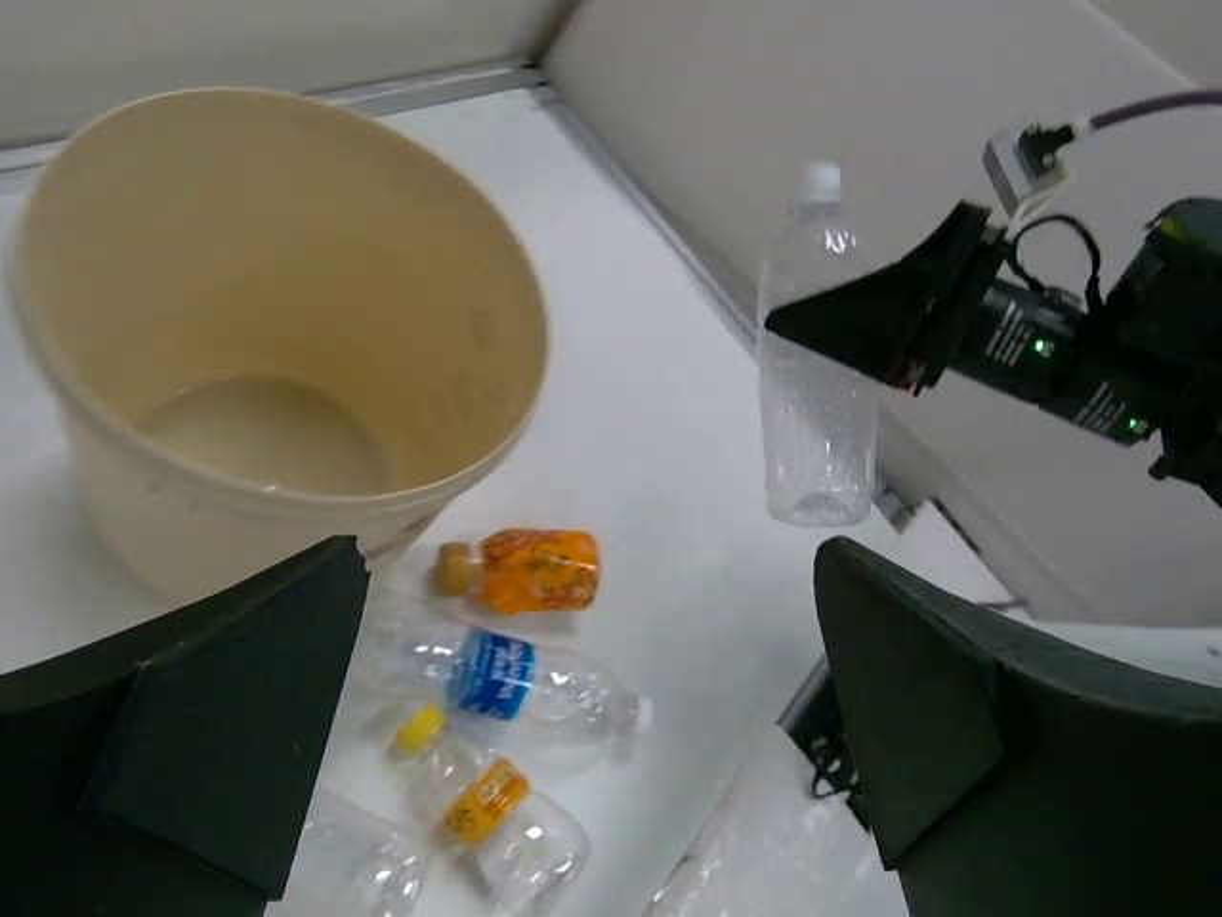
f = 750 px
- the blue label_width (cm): 5
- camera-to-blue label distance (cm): 50
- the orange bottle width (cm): 6
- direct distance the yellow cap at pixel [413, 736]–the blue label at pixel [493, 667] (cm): 7
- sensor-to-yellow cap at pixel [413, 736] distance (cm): 48
